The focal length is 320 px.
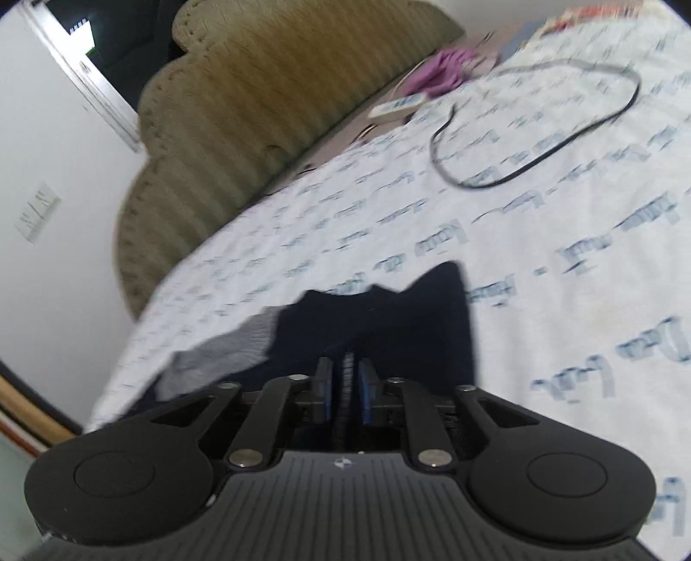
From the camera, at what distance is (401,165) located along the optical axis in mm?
357

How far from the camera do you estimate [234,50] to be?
812mm

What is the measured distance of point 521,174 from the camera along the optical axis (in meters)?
0.21

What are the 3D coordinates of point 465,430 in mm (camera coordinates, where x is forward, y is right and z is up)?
(72, 32, -36)

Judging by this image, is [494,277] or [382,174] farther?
[382,174]

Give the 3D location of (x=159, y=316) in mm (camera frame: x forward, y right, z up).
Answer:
(574, -364, -55)

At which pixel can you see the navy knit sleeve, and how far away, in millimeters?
(389,328), 176 millimeters

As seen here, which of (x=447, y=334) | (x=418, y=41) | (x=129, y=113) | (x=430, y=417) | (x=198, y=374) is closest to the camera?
(x=430, y=417)

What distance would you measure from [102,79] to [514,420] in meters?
1.28

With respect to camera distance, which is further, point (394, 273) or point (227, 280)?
point (227, 280)

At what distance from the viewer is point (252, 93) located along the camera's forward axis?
886 millimetres

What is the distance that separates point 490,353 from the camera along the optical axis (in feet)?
0.47

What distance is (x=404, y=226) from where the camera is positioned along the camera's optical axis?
266 millimetres

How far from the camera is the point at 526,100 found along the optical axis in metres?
0.28

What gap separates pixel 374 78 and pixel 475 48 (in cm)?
44.3

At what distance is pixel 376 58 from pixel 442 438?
4.743 feet

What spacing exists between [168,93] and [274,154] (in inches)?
16.52

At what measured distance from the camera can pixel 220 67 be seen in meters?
0.81
